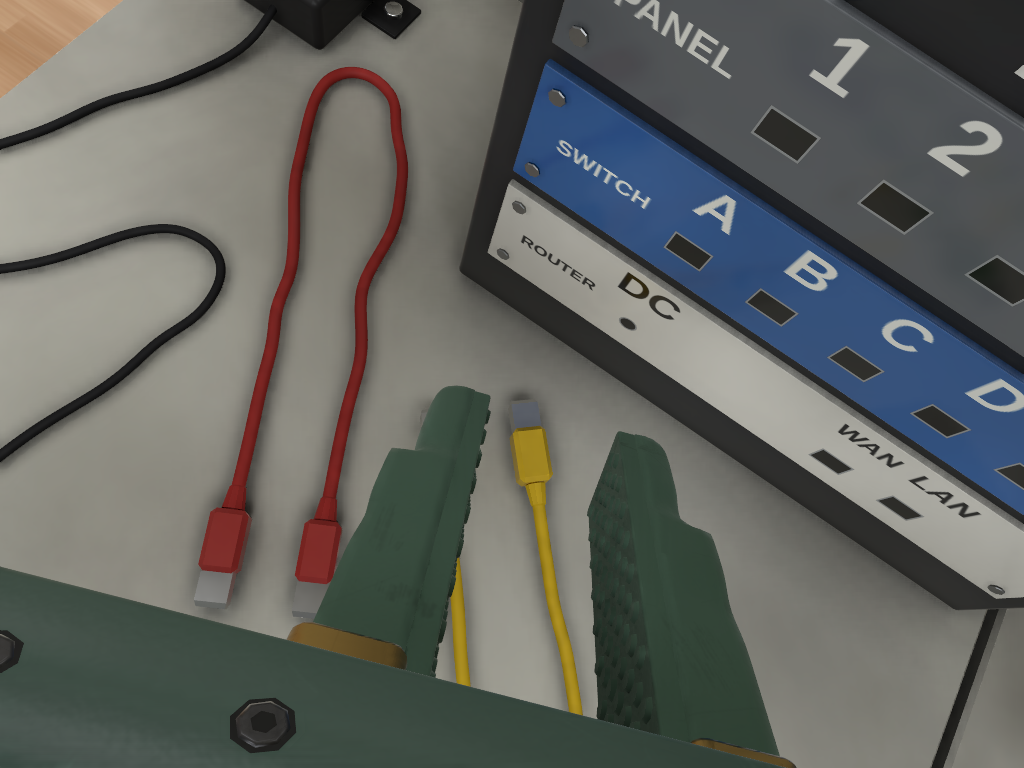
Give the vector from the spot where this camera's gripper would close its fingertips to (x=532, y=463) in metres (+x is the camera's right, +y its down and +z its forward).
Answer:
(0.003, 0.020, 0.165)

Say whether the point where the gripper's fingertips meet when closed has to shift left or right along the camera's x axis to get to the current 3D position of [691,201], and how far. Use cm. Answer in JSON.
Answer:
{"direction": "right", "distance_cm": 4.7}

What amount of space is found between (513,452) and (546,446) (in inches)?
0.58

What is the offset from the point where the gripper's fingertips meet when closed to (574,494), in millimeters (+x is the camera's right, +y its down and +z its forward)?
(22, 35, 177)

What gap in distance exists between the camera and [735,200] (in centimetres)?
21.0

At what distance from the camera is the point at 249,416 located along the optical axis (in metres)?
0.308

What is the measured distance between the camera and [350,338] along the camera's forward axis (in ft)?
1.092

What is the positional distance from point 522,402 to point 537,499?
43 millimetres

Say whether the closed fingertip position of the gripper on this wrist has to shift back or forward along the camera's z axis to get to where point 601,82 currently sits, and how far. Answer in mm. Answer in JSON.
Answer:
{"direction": "forward", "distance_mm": 55}

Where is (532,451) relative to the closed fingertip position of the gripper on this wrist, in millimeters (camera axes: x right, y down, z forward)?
(3, 15, 166)

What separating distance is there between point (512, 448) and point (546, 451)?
0.051ft

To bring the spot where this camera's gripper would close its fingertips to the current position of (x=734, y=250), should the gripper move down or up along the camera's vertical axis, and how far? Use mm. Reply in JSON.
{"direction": "up", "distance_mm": 55}

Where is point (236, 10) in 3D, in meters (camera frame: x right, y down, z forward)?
(-0.139, -0.189, 0.376)

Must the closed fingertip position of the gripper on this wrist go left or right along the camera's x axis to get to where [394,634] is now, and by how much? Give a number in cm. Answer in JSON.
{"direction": "left", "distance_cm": 1.9}

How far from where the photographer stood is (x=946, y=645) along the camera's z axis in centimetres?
33.7

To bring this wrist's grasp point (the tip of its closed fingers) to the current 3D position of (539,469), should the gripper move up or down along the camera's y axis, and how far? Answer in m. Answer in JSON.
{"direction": "down", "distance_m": 0.022}

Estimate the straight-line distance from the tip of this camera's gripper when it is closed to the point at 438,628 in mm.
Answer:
68

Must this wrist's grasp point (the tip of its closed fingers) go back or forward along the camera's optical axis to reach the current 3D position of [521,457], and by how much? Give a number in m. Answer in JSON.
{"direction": "forward", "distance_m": 0.165}

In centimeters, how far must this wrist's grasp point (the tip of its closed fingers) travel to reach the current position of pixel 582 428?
18.9

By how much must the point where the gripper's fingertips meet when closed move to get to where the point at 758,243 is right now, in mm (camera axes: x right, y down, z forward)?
(66, -55, 67)
